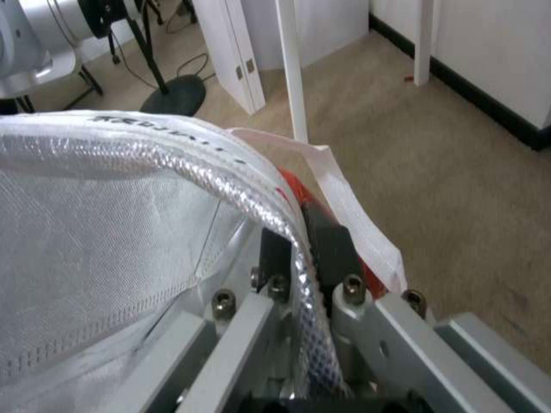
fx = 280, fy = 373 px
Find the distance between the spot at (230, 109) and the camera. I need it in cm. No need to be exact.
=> 138 cm
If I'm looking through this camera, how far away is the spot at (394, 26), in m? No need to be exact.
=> 1.25 m
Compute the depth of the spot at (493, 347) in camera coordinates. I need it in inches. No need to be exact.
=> 3 in
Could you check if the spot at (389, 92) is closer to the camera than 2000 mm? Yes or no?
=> yes
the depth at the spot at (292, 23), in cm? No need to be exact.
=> 83 cm
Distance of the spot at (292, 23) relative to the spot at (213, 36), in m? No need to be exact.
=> 0.56 m
